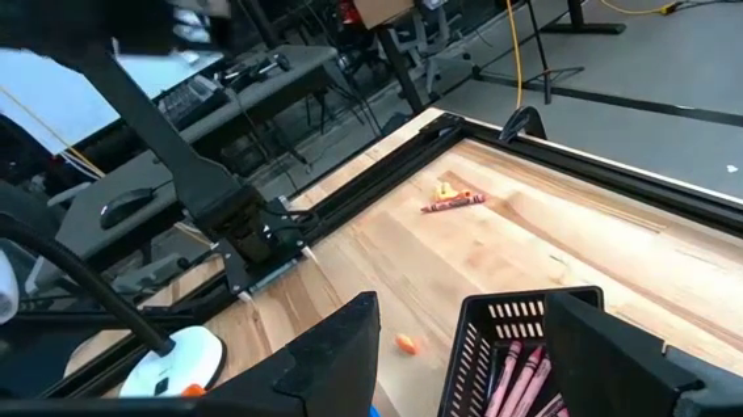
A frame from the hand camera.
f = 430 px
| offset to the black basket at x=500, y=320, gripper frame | 2 in right, 6 in down and 9 in forward |
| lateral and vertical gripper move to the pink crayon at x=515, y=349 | 3 in right and 6 in down |
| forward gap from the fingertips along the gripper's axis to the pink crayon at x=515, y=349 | 8 in |
